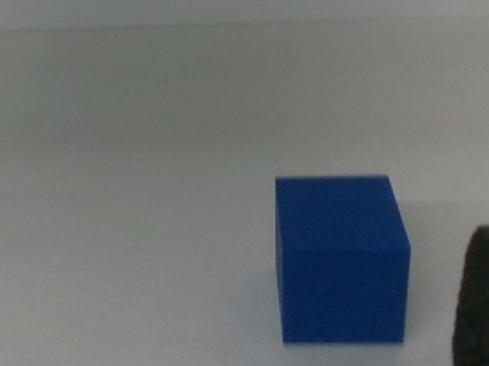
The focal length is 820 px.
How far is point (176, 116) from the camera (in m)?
0.533
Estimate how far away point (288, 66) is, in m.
0.592
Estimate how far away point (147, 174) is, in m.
0.475
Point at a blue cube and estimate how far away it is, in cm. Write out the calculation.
Position in the image: (341, 236)
Edge pixels: (342, 178), (344, 341)
Size in pixels = √((344 − 342)² + (341 − 178)²) = 163 px
Real size ≈ 6.8 cm
Depth = focal length × real size ÷ size in pixels = 820 × 6.8 ÷ 163 = 34.2 cm
